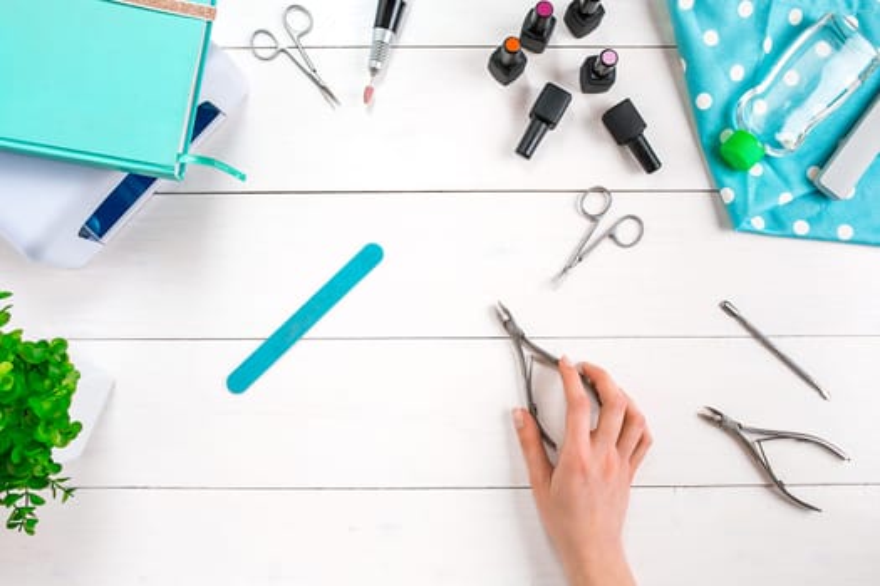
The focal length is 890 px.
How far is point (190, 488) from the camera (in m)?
0.765
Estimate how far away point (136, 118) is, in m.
0.635
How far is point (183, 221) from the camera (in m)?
0.771
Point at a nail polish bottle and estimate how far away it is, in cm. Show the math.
Pixel: (543, 118)
Opposite edges: (522, 154), (560, 87)
Size in the image = sqrt((560 - 522)^2 + (154 - 87)^2) = 77 px
True size ≈ 6.5 cm
Depth = focal length * true size / size in the image = 890 * 6.5 / 77 = 75.1 cm
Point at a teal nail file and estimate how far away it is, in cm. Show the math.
Pixel: (304, 318)
Opposite edges: (230, 390), (379, 246)
Size in the image = sqrt((379 - 230)^2 + (390 - 246)^2) = 207 px
True size ≈ 17.8 cm
Depth = focal length * true size / size in the image = 890 * 17.8 / 207 = 76.5 cm
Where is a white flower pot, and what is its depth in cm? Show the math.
Pixel: (86, 407)
Opposite edges: (69, 461), (96, 367)
Size in the image = sqrt((96 - 69)^2 + (461 - 367)^2) = 98 px
True size ≈ 8.1 cm
Depth = focal length * true size / size in the image = 890 * 8.1 / 98 = 73.6 cm
